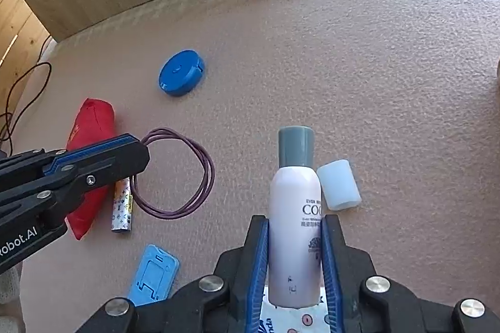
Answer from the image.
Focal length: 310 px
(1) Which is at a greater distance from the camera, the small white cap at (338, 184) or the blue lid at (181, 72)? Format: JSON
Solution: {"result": "blue lid"}
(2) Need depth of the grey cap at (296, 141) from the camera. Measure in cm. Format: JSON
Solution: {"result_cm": 13}
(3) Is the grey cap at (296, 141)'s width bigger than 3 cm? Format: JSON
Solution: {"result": false}
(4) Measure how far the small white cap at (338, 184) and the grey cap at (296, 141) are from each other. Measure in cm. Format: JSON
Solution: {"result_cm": 8}
